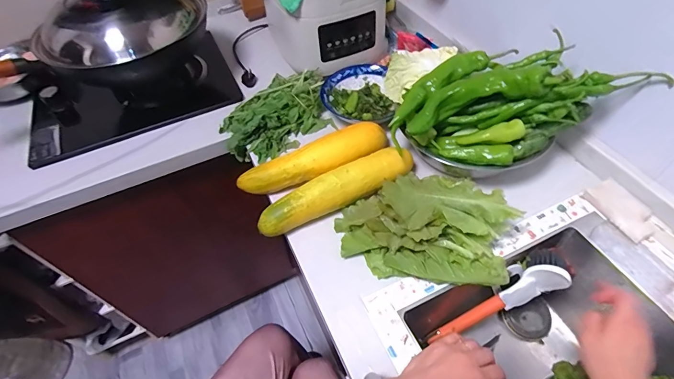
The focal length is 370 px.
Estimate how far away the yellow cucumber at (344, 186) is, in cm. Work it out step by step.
Opposite edges: (256, 225), (412, 156)
Physical span across the line of sight ≈ 27.2 cm
Span in pixels = √((412 - 256)² + (225 - 156)²) = 171 px
Distance from the camera = focal length · physical span / span in pixels = 370 · 27.2 / 171 = 58.9 cm
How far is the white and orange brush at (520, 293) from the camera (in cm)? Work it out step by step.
Opposite edges: (427, 336), (571, 277)
Physical span across the line of sight ≈ 24.5 cm
Span in pixels = √((571 - 427)² + (336 - 277)²) = 156 px
Distance from the camera = focal length · physical span / span in pixels = 370 · 24.5 / 156 = 58.1 cm
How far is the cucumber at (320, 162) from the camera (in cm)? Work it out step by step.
Opposite edges: (241, 190), (383, 129)
Physical span across the line of sight ≈ 26.0 cm
Span in pixels = √((383 - 241)² + (190 - 129)²) = 155 px
Distance from the camera = focal length · physical span / span in pixels = 370 · 26.0 / 155 = 62.1 cm
